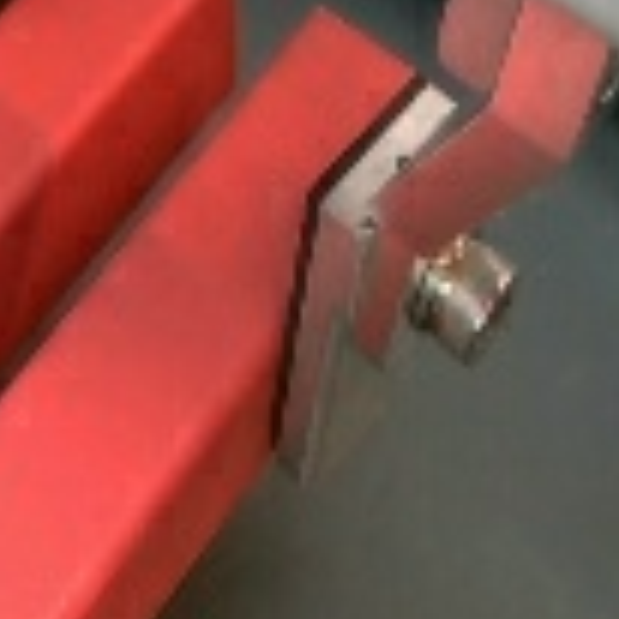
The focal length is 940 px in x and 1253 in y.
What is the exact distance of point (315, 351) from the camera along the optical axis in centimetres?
12.8

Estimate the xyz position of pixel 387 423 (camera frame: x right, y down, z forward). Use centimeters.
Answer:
(1.4, 1.7, 18.7)

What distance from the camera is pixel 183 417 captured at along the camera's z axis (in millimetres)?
124

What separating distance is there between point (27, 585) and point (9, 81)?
0.065 meters

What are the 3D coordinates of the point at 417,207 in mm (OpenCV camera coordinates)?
(12, -9, 117)

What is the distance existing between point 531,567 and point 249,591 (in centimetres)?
5.2

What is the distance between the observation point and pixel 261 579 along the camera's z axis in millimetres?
162

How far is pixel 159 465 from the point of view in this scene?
0.397 feet

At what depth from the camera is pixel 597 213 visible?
235 mm

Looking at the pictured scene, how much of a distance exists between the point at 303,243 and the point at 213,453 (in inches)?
0.96

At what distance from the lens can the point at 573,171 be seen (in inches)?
9.50

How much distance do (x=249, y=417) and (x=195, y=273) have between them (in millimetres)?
17

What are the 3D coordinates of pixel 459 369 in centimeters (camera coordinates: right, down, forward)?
(2.9, 0.9, 19.9)

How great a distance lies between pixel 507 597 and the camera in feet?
0.565

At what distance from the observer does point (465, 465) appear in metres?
0.186

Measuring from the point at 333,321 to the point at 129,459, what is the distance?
0.030m

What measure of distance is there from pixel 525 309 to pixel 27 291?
0.110m

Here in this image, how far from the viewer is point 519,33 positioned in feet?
0.349
